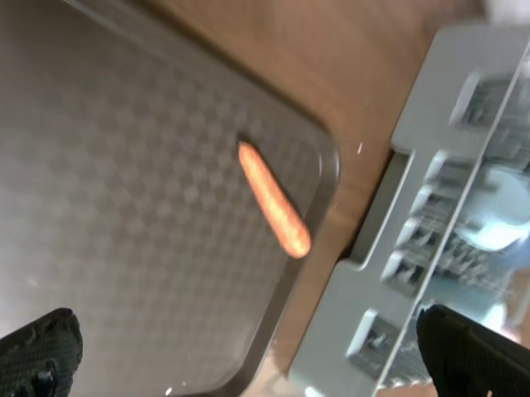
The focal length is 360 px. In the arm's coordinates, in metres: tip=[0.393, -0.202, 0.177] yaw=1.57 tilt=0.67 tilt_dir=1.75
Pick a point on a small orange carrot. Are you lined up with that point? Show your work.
Small orange carrot: pixel (284, 220)
Going straight down, the gripper lands at: (71, 175)
Error right in the picture ≈ 0.168 m
Error up in the picture ≈ -0.066 m
Picture right, in the arm's axes = (cos(yaw), sin(yaw)) = (cos(1.57), sin(1.57)) = (0.001, 1.000)
Picture up, in the arm's axes = (-sin(yaw), cos(yaw)) = (-1.000, 0.001)
Move = error right × picture right + error up × picture up = 0.168 × (0.001, 1.000) + (-0.066) × (-1.000, 0.001) = (0.066, 0.168) m
Target = tip + move = (0.393, -0.202) + (0.066, 0.168) = (0.459, -0.034) m
Length of the move = √(0.066² + 0.168²) = 0.180 m
Lined up (within 0.02 m)? 0.180 ≥ 0.02, so no
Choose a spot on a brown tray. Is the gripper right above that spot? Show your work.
Brown tray: pixel (73, 203)
Going straight down, the gripper lands at: (71, 175)
Error right in the picture ≈ -0.002 m
Error up in the picture ≈ -0.019 m
Picture right, in the arm's axes = (cos(yaw), sin(yaw)) = (cos(1.57), sin(1.57)) = (0.001, 1.000)
Picture up, in the arm's axes = (-sin(yaw), cos(yaw)) = (-1.000, 0.001)
Move = error right × picture right + error up × picture up = -0.002 × (0.001, 1.000) + (-0.019) × (-1.000, 0.001) = (0.019, -0.002) m
Target = tip + move = (0.393, -0.202) + (0.019, -0.002) = (0.412, -0.204) m
Length of the move = √(0.019² + (-0.002)²) = 0.019 m
Lined up (within 0.02 m)? 0.019 < 0.02, so yes
